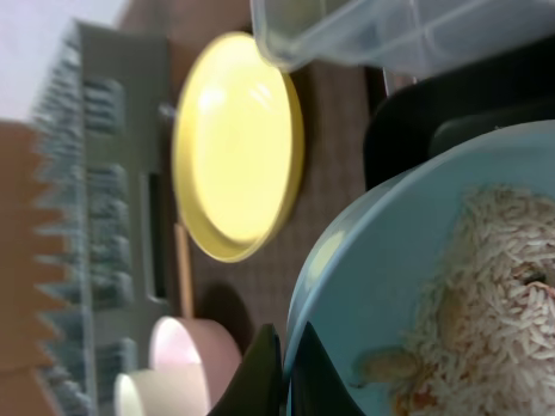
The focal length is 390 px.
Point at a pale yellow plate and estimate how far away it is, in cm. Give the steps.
Location: (238, 147)
Edges: (238, 32), (238, 260)
Apparent span = 260 − 32 = 228 px
Physical span ≈ 18.0 cm
Distance from the camera = focal length × physical span ÷ apparent span = 390 × 18.0 ÷ 228 = 30.8 cm
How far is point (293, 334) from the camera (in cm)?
8.3
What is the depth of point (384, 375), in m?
0.126
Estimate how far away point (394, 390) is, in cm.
12.7
